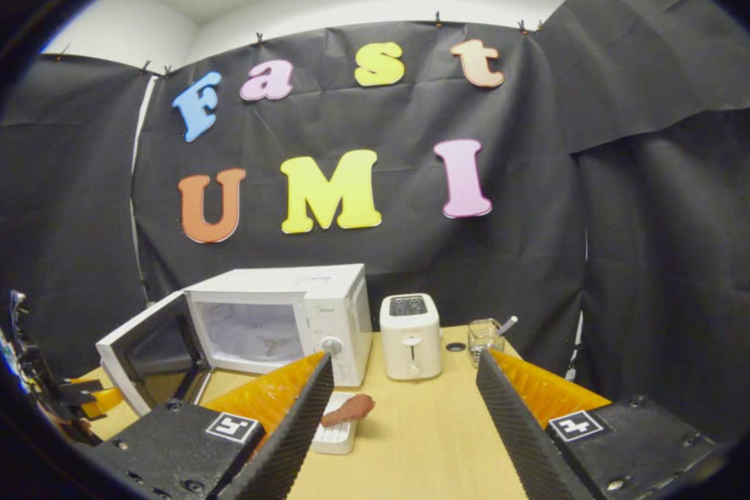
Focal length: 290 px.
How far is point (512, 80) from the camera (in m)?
0.909
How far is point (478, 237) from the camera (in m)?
0.966
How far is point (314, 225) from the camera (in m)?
1.000
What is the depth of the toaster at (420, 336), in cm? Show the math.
Real size ≈ 13.0 cm
Endpoints: (382, 340), (442, 334)
Size in the image = √((442 − 382)² + (340 − 334)²) = 60 px
Distance = focal length × real size / size in the image = 290 × 13.0 / 60 = 62.8 cm
